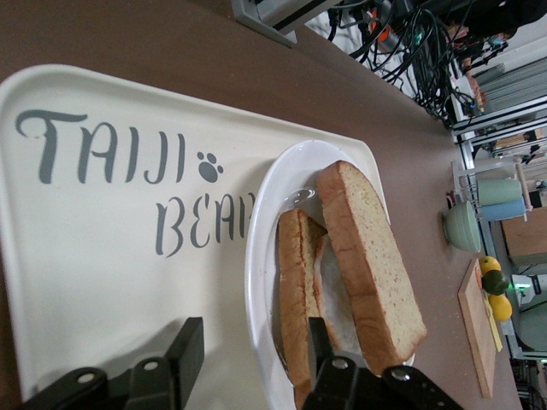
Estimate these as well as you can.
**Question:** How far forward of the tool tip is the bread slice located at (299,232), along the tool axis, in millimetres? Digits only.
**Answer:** 57

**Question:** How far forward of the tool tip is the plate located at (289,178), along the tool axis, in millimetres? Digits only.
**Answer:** 62

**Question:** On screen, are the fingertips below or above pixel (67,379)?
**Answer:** above

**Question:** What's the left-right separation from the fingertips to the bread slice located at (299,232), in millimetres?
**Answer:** right 26

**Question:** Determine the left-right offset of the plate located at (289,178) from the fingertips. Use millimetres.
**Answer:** right 19

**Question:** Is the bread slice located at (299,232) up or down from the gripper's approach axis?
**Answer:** up

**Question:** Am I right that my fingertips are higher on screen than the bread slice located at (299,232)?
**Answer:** no

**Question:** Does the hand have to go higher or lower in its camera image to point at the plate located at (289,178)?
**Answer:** up

